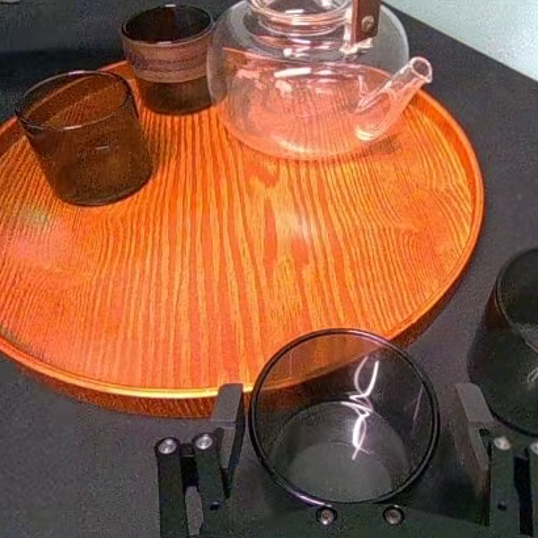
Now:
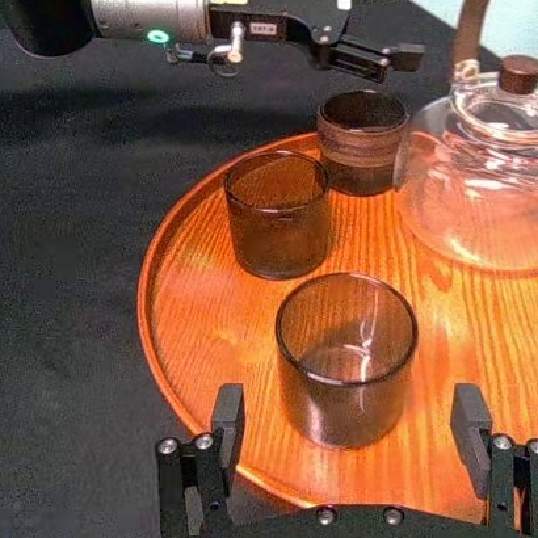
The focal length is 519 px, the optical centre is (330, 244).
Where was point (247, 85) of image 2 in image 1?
[53, 25]
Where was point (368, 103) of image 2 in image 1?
[171, 17]
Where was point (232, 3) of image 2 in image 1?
out of view
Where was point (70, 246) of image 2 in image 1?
out of view
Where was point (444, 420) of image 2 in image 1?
[276, 297]
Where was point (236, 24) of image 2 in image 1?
out of view
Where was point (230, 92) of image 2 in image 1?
[34, 33]
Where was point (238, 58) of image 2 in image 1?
out of view
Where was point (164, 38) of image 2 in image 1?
out of view
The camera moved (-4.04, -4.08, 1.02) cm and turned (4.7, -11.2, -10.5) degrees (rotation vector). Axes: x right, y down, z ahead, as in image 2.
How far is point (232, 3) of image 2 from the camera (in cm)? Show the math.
Match in image 1: out of view, so can't triangulate
Estimated depth ≈ 35.8 cm
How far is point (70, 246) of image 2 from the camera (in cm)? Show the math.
Match in image 1: out of view, so can't triangulate
Estimated depth ≈ 37.1 cm
